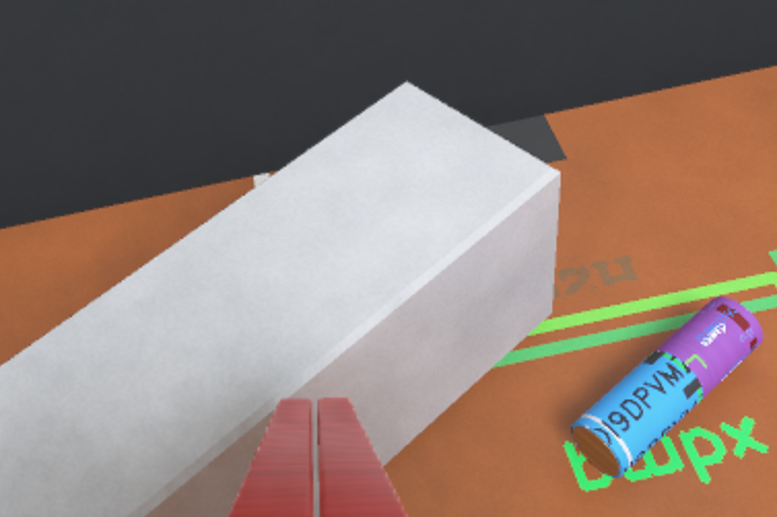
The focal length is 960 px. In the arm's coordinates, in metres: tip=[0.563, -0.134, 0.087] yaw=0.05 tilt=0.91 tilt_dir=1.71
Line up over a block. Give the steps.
Block: at (252, 322)
Going straight down, the gripper lands: below the picture
Gap right in the picture ≈ -0.015 m
Gap up in the picture ≈ 0.037 m
Picture right, in the arm's axes = (cos(yaw), sin(yaw)) = (cos(0.05), sin(0.05)) = (0.999, 0.050)
Picture up, in the arm's axes = (-sin(yaw), cos(yaw)) = (-0.050, 0.999)
Move = gap right · picture right + gap up · picture up = -0.015 · (0.999, 0.050) + 0.037 · (-0.050, 0.999) = (-0.017, 0.036) m
Goal = tip + move = (0.563, -0.134) + (-0.017, 0.036) = (0.546, -0.098) m
Distance to move = √((-0.017)² + 0.036²) = 0.040 m
Already lined up (within 0.02 m)? 0.040 ≥ 0.02, so no
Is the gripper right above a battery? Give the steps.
Battery: at (666, 386)
Going straight down, the gripper lands: below the picture
Gap right in the picture ≈ 0.070 m
Gap up in the picture ≈ 0.040 m
Picture right, in the arm's axes = (cos(yaw), sin(yaw)) = (cos(0.05), sin(0.05)) = (0.999, 0.050)
Picture up, in the arm's axes = (-sin(yaw), cos(yaw)) = (-0.050, 0.999)
Move = gap right · picture right + gap up · picture up = 0.070 · (0.999, 0.050) + 0.040 · (-0.050, 0.999) = (0.068, 0.043) m
Goal = tip + move = (0.563, -0.134) + (0.068, 0.043) = (0.631, -0.091) m
Distance to move = √(0.068² + 0.043²) = 0.080 m
Lined up (within 0.02 m)? 0.080 ≥ 0.02, so no
